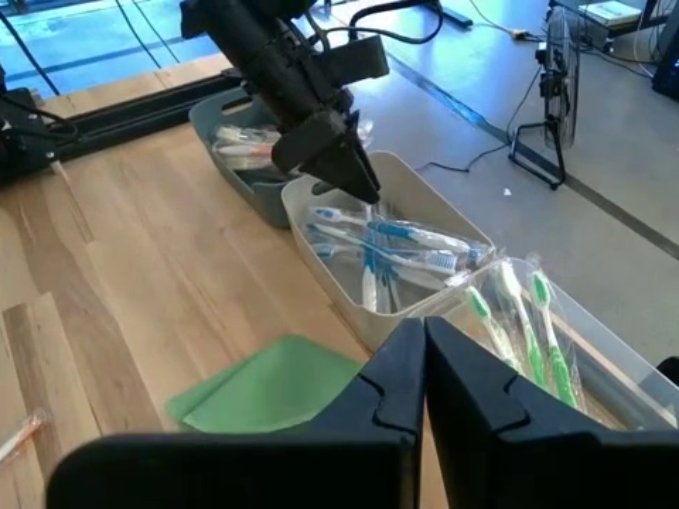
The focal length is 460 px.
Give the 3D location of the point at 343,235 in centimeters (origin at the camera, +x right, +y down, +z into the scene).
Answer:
(0.5, -2.0, 47.4)

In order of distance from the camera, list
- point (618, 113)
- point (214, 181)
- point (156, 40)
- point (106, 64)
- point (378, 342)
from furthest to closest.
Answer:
point (156, 40)
point (106, 64)
point (618, 113)
point (214, 181)
point (378, 342)

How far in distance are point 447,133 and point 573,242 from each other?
0.812m

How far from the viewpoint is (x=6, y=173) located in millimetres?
600

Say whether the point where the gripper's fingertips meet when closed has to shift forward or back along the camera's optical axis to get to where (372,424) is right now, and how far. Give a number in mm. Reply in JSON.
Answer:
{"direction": "back", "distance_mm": 49}

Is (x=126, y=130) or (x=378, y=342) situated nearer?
(x=378, y=342)

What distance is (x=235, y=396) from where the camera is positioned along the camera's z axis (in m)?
0.396

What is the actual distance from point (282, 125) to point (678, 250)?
180.6 centimetres

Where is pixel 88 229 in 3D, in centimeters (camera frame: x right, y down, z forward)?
(-28.8, -2.9, 55.7)

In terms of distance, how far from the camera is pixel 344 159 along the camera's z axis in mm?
393

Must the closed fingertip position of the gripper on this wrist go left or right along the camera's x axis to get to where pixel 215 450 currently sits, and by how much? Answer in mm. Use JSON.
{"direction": "left", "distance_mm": 31}

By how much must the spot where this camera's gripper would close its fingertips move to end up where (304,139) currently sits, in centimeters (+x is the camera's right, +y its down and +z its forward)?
(-4.6, -10.1, 22.6)

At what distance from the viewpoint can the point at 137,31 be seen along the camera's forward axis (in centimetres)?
289.0

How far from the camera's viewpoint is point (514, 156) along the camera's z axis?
1988 mm

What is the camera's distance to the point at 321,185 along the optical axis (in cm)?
49.9

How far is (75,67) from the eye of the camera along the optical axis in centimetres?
259.8

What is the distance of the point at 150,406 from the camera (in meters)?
0.408

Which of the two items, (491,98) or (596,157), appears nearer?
(596,157)

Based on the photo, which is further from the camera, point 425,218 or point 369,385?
point 425,218

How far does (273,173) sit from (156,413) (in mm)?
296

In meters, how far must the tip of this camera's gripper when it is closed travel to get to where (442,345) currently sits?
0.023

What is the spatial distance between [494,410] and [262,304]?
0.427m

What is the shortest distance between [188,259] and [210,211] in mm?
78

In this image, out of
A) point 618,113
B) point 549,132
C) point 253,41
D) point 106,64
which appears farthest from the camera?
point 106,64

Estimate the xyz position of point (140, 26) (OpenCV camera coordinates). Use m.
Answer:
(-1.218, -1.410, 2.933)

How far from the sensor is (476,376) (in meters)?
0.071

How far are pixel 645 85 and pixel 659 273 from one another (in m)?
1.486
